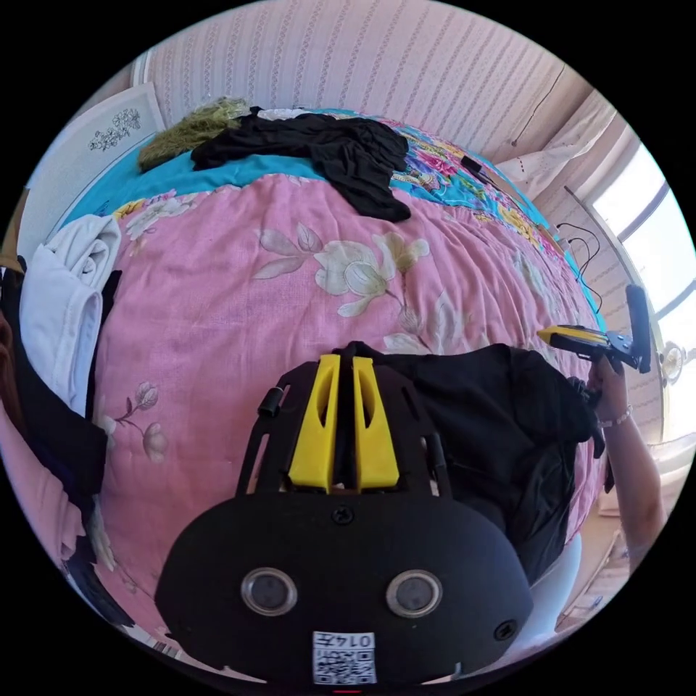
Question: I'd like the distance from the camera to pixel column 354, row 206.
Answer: 28.7 cm

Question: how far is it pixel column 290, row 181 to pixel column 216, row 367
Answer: 33.5 cm

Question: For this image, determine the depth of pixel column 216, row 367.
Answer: 16.5 cm

